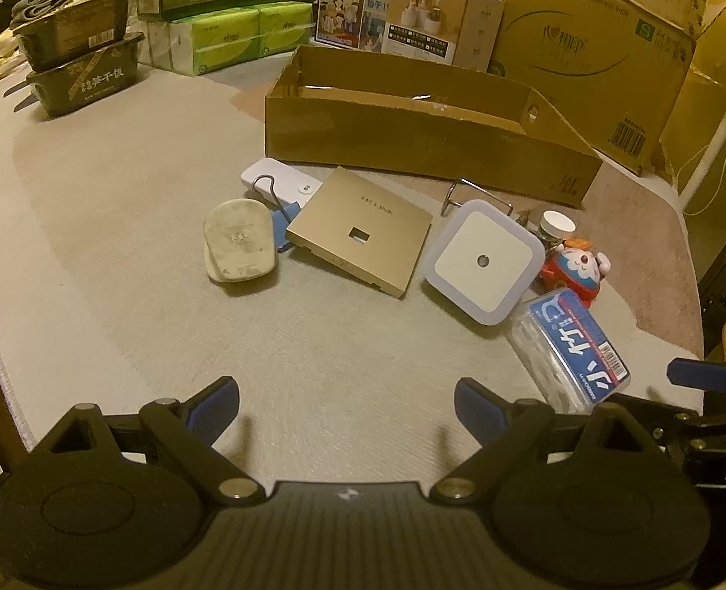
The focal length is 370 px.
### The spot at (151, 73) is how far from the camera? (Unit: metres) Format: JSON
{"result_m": 0.48}

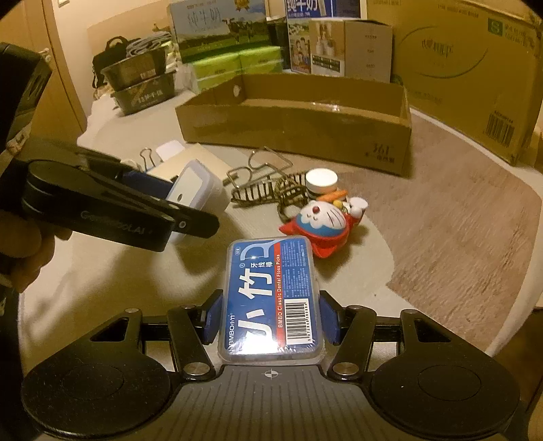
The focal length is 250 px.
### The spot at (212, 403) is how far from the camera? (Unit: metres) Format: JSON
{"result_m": 0.05}

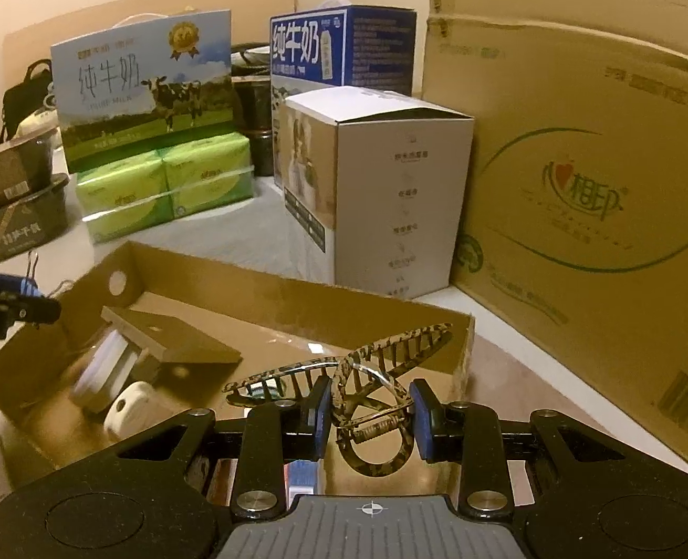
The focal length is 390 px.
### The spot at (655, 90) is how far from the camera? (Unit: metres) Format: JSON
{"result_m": 0.17}

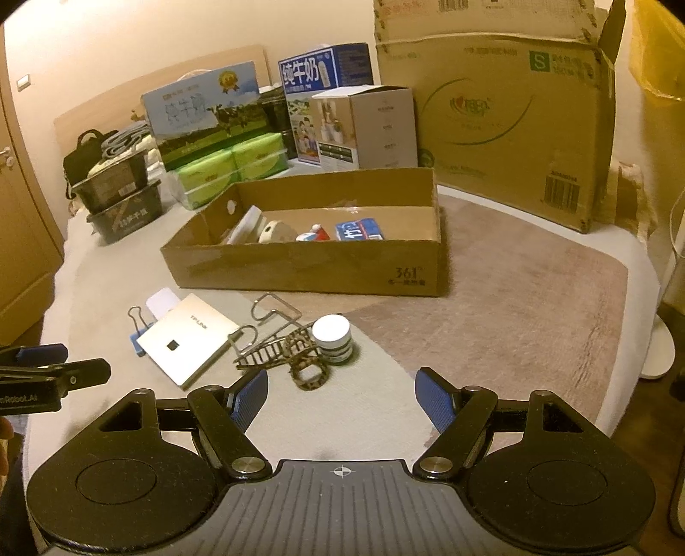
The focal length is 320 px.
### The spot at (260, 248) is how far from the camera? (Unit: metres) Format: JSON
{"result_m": 0.32}

